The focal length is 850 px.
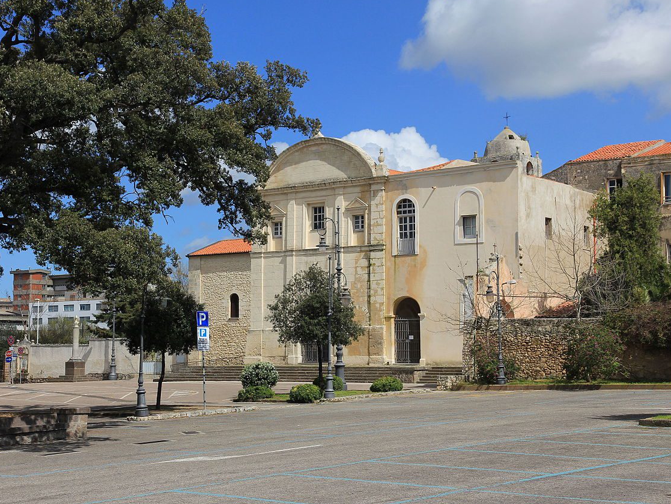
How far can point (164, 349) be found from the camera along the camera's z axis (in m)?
26.1

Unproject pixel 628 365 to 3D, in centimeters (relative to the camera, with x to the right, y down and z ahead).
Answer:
(1106, 427, 3183)

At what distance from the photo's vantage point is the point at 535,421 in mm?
17632

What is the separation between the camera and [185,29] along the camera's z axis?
811 inches

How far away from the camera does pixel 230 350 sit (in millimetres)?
51299

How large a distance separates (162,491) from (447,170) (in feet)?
117

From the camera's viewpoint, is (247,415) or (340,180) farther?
(340,180)

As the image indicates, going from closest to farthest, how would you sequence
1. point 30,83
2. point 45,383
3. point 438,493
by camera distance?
point 438,493 < point 30,83 < point 45,383

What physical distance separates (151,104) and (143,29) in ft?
5.81

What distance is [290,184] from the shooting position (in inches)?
1940

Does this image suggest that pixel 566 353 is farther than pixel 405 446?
Yes

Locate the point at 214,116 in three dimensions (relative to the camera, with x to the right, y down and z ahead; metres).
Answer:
(-2.84, -3.17, 20.04)

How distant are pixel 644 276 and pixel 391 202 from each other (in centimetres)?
1402

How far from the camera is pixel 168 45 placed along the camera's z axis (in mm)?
19429

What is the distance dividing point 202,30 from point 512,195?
24.4 meters

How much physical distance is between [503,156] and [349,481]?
42987 millimetres

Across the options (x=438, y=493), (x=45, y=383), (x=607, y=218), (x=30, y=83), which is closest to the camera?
(x=438, y=493)

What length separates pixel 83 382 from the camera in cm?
5198

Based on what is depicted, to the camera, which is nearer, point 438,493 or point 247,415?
point 438,493

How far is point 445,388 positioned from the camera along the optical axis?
34.0 meters

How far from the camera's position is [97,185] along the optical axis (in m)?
19.1

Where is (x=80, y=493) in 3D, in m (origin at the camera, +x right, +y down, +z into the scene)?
(-3.05, 2.89, 10.25)

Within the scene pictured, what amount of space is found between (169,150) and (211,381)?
1165 inches
